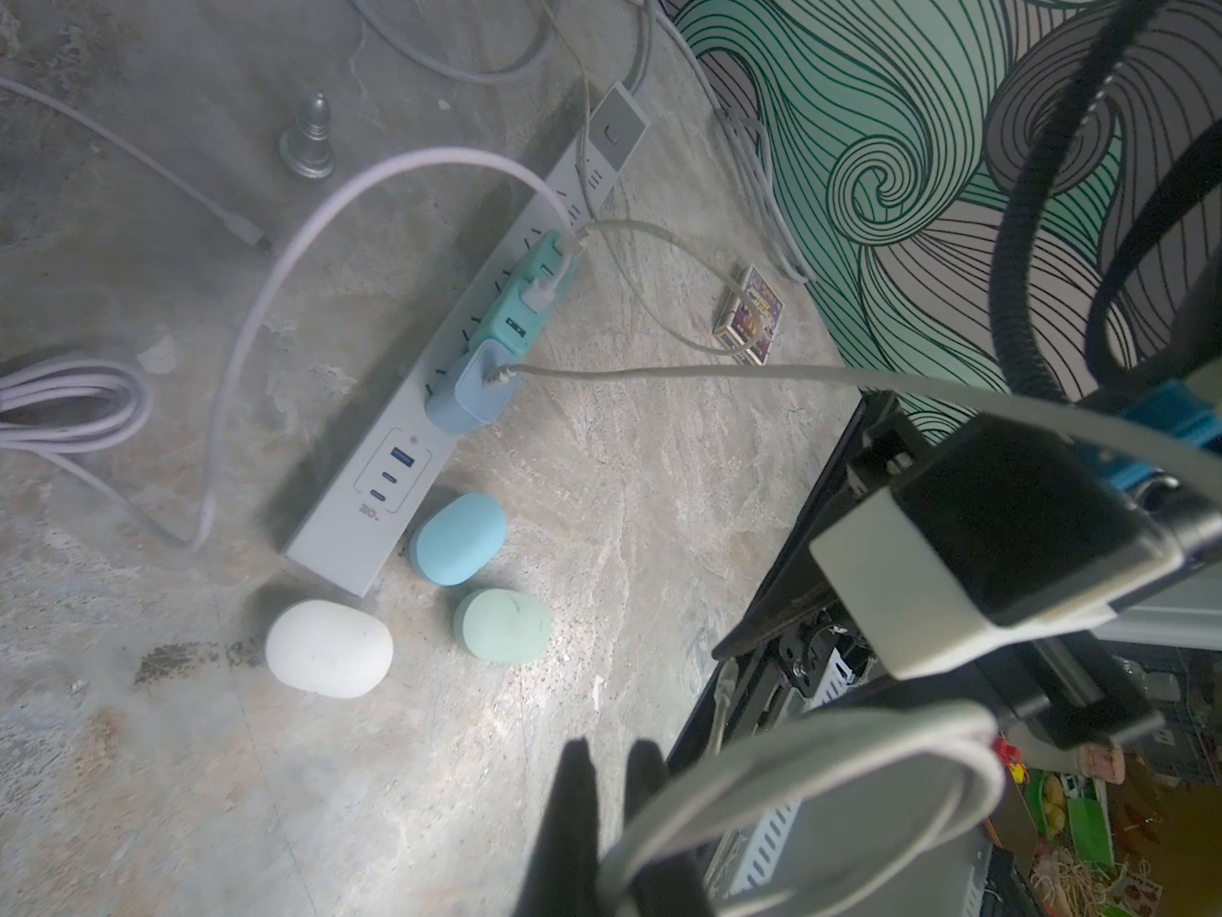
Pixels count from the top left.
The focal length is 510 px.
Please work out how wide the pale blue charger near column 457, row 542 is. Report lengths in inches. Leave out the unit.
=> 1.6
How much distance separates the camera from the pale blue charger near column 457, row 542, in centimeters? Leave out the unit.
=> 30.2
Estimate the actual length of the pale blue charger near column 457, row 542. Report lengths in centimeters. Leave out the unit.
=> 5.8
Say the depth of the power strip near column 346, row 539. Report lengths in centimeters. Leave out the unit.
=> 26.4
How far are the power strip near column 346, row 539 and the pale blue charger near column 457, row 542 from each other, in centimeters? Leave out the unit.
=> 6.1
